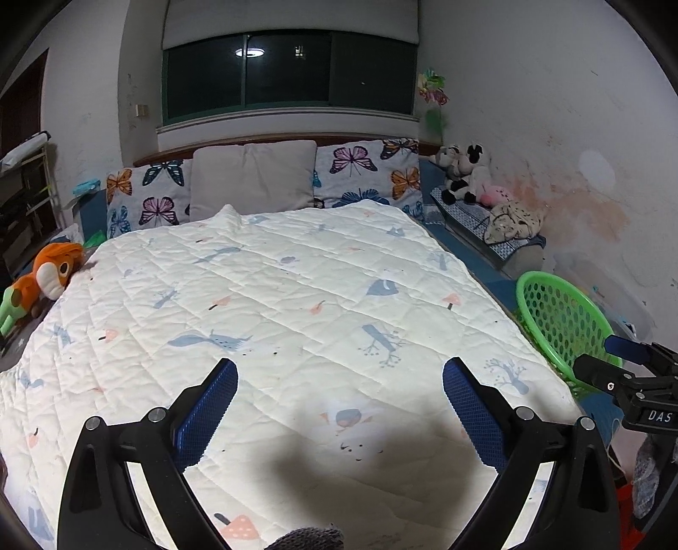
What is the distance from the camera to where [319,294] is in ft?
1.106

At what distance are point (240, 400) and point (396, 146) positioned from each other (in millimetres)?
1279

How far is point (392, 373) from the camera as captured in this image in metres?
0.240

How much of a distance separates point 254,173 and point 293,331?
976mm

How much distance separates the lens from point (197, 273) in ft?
1.205

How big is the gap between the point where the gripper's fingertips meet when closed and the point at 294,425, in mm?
109

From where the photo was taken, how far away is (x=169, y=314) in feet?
0.957

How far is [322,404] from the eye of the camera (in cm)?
21.2

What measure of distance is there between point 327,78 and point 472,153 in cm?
128.9

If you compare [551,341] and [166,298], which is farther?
[551,341]

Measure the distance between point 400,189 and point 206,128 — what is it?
1475 mm

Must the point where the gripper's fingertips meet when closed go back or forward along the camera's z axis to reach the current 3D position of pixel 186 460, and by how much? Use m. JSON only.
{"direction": "back", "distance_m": 0.074}

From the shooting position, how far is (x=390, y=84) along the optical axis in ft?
5.317

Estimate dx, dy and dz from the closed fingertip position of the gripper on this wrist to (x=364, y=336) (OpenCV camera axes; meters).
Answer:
(0.028, 0.018, 0.148)

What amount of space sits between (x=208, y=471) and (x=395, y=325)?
243 millimetres

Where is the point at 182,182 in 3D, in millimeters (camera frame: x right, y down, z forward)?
(-718, -490, 977)

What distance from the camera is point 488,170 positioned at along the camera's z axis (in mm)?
1108

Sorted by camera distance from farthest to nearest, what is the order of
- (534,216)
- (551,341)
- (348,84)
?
1. (348,84)
2. (534,216)
3. (551,341)

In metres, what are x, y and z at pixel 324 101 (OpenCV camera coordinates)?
(-0.104, -1.450, 1.651)

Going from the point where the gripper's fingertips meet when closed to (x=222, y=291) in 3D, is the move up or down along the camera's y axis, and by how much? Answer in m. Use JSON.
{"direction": "up", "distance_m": 0.031}

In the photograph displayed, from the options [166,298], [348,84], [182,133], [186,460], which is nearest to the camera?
[186,460]

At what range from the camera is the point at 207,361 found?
240mm

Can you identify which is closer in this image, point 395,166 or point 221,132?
point 395,166

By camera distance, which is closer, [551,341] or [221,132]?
[551,341]

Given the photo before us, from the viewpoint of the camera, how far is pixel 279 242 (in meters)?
0.451

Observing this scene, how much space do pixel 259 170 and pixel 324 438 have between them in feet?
3.625

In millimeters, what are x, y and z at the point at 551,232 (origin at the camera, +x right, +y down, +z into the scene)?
(948, -248, 853)
